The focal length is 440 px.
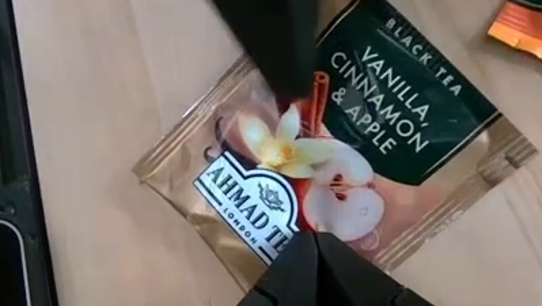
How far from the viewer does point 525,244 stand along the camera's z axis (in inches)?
3.01

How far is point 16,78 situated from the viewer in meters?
0.126

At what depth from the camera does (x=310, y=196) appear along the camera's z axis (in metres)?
0.091

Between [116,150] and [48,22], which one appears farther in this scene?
[48,22]

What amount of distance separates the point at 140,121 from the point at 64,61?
33 millimetres

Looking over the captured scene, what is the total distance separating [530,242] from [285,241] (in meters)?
0.045

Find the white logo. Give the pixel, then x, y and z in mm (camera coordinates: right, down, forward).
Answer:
(271, 207), at (0, 12, 93)

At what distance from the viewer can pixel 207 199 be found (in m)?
0.097

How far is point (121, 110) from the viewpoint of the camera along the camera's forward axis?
110 millimetres

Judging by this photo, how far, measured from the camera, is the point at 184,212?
0.098 metres

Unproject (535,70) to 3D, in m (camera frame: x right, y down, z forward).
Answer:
(0.051, -0.016, 0.084)

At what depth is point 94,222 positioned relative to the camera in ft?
0.347

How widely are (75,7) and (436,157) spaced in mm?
106

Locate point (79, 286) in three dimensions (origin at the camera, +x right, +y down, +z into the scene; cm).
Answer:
(-4.6, 3.2, 10.4)

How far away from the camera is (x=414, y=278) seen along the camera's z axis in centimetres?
8.1

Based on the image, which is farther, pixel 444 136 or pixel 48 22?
pixel 48 22

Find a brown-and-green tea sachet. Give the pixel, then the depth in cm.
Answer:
[379,132], 8.9 cm

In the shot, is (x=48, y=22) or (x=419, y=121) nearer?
(x=419, y=121)

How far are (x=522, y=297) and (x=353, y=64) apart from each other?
0.179 feet
